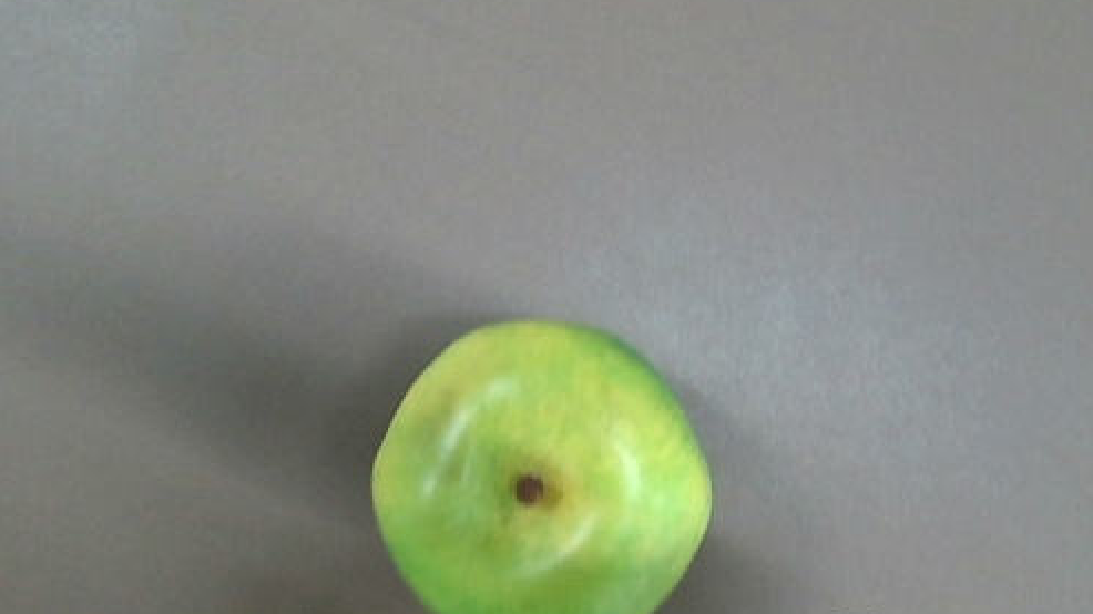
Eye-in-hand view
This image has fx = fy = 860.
1. Width of the apple at (539,482) please.
1: 3.9 centimeters
2: 1.2 centimeters
3: 7.2 centimeters
4: 2.1 centimeters
3
